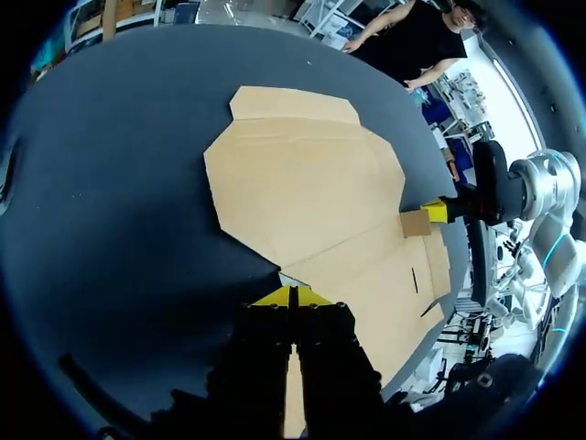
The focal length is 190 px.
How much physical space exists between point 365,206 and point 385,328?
0.153 meters

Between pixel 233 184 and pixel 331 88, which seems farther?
pixel 331 88

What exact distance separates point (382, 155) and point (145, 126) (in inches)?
11.34

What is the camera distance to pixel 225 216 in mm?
127

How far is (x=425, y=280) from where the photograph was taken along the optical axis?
9.80 inches

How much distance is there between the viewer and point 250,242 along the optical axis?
135 millimetres

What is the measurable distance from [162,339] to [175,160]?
137 millimetres

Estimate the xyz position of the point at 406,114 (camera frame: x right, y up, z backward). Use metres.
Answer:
(0.296, 0.267, -0.397)

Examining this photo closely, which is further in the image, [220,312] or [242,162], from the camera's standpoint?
[242,162]

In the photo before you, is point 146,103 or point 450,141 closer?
point 146,103

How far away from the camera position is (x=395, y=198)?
0.241 m

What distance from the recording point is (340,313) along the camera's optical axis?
0.080 m

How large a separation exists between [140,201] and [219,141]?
7.8cm

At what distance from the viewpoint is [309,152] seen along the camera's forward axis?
188mm

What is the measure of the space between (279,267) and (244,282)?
3.0 cm

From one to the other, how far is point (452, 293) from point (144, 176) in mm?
584

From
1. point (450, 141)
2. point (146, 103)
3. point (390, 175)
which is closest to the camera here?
point (146, 103)

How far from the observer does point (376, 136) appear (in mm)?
254

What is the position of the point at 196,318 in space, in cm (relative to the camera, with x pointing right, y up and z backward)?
(-7.0, -7.3, -11.0)

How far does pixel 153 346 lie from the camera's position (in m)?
0.087

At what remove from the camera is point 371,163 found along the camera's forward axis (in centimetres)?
23.5

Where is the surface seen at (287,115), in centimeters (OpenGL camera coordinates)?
(-0.7, 10.8, -18.8)

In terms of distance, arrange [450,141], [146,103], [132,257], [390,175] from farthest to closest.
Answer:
[450,141] → [390,175] → [146,103] → [132,257]
